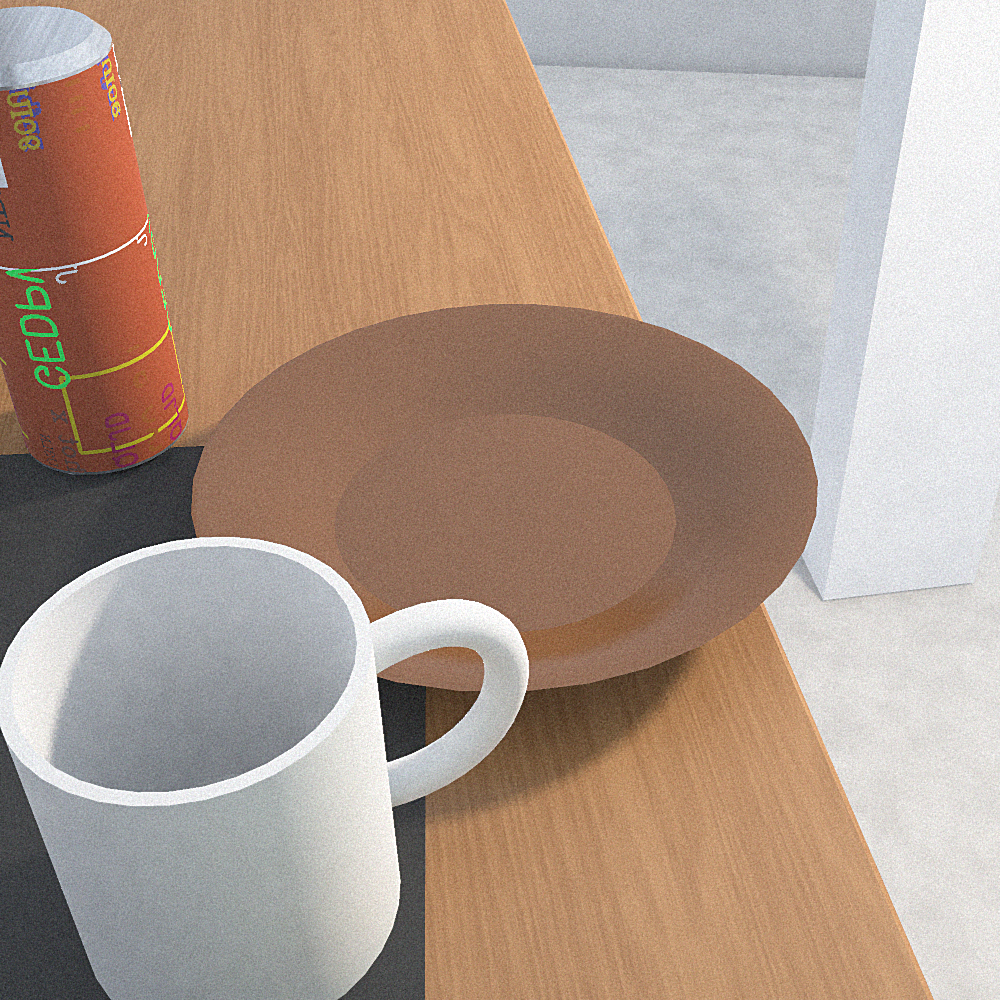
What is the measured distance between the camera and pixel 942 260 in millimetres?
1396

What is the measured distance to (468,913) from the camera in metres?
0.307

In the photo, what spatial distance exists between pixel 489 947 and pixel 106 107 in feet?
0.793

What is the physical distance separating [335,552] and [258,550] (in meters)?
0.109

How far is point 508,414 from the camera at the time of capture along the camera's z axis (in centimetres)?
44.9

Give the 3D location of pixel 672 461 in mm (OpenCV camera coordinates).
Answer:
(54, -12, 423)

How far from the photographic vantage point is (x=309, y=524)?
15.83 inches

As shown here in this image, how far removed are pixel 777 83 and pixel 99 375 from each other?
2.783 metres

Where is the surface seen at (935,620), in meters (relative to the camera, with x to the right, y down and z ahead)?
(0.531, 0.147, 1.657)

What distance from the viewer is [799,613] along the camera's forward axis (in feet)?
5.487

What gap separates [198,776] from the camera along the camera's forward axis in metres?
0.330

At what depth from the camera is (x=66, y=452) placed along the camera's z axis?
424mm

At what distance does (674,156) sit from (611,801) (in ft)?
8.166

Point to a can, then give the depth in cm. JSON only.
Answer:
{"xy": [78, 256], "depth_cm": 38.4}

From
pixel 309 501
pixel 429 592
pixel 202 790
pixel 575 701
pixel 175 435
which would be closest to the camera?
pixel 202 790

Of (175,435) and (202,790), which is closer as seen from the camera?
(202,790)

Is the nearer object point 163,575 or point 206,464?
point 163,575

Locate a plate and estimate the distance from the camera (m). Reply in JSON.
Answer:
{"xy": [523, 482], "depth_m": 0.420}

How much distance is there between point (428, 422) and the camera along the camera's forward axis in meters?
0.445
